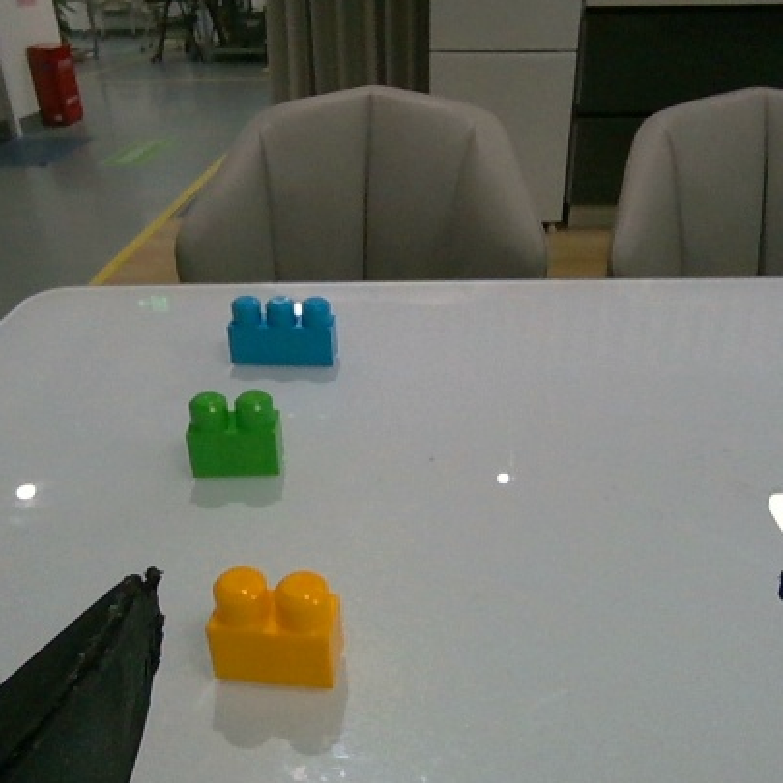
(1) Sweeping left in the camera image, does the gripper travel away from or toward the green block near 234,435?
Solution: toward
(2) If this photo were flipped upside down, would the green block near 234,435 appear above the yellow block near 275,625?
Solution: no
